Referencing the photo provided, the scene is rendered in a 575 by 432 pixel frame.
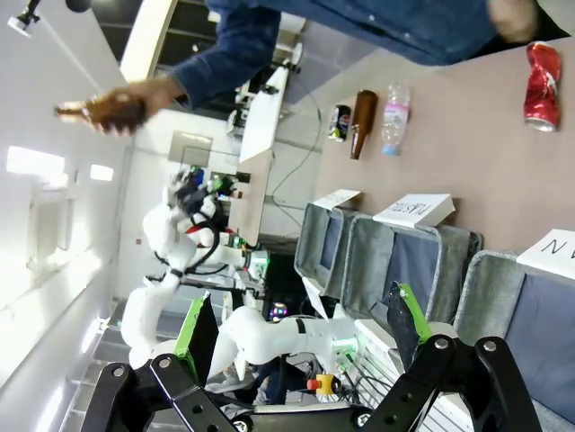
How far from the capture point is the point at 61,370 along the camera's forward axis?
2552 mm

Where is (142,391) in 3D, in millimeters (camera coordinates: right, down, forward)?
(-47, 55, 89)

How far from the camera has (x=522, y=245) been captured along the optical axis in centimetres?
39.2

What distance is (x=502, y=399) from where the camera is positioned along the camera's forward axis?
0.220 feet

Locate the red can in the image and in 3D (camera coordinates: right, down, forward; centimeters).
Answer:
[541, 85], at (35.3, -18.9, 32.8)

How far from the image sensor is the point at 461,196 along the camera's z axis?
0.529 metres

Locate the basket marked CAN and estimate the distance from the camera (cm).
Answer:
(485, 288), 38.7 cm

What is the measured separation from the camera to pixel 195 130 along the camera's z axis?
17.154 feet

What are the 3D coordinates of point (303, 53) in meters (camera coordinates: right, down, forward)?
(0.233, -2.561, 4.541)

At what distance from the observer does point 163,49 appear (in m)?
4.959

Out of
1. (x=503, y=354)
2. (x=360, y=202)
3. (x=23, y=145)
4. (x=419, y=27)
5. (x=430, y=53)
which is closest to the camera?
(x=503, y=354)

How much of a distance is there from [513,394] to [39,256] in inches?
119.11

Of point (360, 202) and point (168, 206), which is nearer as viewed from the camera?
point (360, 202)

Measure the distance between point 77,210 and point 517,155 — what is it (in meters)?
3.767

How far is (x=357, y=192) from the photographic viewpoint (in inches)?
33.17

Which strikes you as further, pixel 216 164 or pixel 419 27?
pixel 216 164

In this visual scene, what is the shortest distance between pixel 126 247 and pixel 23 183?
3327 millimetres

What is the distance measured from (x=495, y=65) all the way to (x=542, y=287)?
384 mm

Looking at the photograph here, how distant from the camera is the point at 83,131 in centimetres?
291.3
